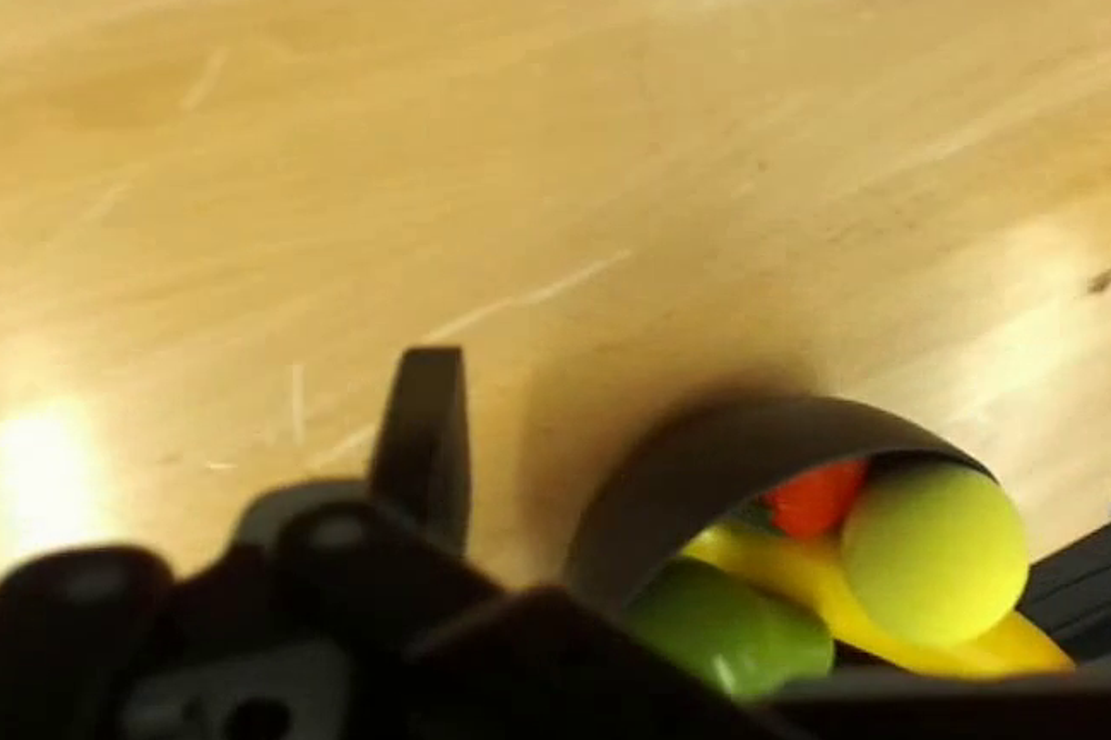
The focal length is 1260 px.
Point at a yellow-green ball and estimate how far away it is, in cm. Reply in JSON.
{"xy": [937, 562], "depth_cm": 41.2}
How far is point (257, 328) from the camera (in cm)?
33.9
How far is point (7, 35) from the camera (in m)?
0.271
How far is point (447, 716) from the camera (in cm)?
8.8
